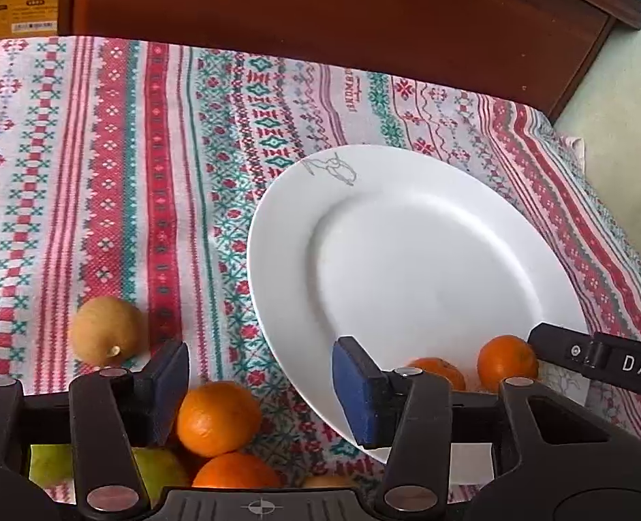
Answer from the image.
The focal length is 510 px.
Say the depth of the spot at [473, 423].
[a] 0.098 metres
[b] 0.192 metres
a

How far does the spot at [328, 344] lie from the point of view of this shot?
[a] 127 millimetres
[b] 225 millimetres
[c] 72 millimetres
b

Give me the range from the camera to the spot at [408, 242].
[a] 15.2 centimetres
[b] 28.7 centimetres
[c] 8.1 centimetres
b

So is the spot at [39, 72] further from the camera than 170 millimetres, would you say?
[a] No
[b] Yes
b

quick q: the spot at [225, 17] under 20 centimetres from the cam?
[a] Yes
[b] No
b

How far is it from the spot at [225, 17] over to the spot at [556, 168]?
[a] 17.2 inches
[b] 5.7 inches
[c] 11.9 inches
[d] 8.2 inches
c

